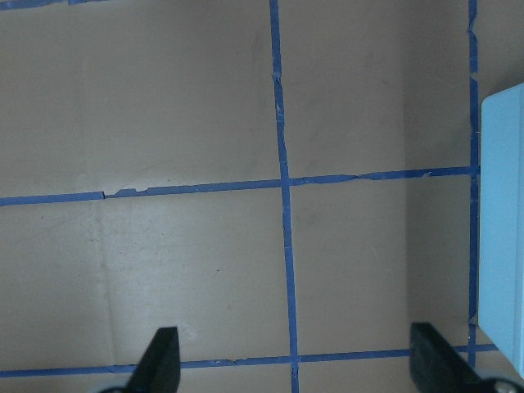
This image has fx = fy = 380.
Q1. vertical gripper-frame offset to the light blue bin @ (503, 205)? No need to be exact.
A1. Offset is 18 millimeters up.

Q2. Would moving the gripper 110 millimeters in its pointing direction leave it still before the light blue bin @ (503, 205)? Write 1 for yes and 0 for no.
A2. 1

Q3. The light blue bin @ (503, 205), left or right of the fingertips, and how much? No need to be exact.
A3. My estimate is 260 millimeters to the right.

